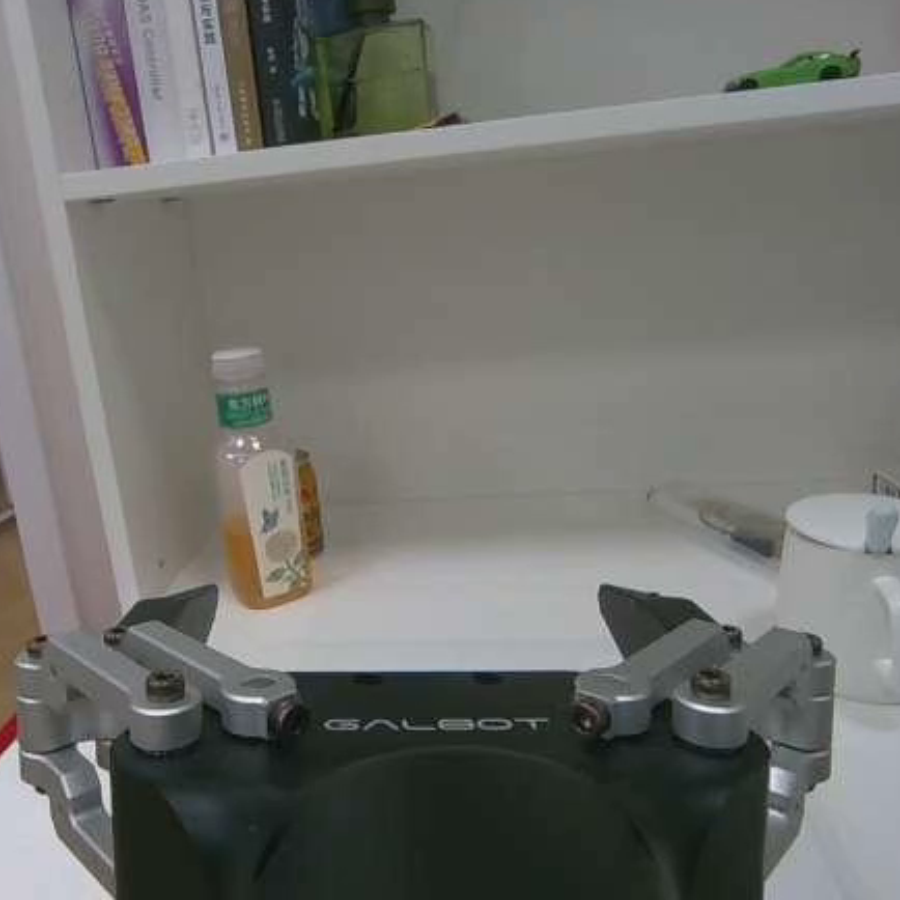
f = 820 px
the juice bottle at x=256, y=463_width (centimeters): 5.9
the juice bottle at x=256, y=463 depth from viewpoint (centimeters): 61.9
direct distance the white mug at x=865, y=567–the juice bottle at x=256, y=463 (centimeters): 40.0
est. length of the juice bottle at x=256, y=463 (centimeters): 20.4
